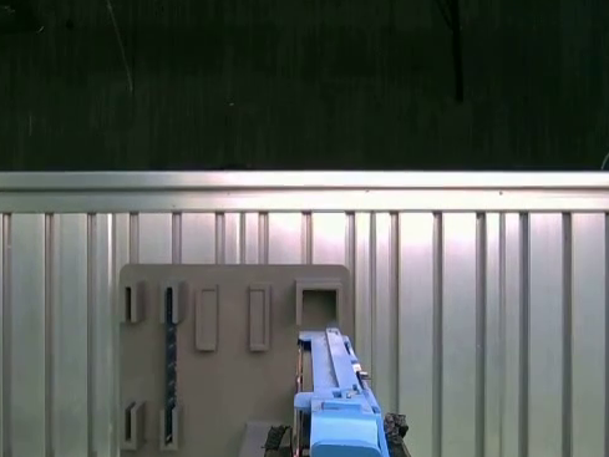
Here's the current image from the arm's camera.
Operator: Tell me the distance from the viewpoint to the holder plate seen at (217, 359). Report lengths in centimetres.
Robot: That's 43 centimetres.
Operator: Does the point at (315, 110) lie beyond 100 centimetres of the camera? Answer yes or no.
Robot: yes
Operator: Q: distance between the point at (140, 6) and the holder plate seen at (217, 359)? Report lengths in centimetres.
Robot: Close to 117 centimetres.
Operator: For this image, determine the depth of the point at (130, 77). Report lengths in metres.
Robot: Roughly 1.29 metres from the viewpoint.
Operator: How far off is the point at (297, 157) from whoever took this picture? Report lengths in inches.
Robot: Somewhere near 50 inches.
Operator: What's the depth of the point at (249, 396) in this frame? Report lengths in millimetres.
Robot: 435 millimetres or so.
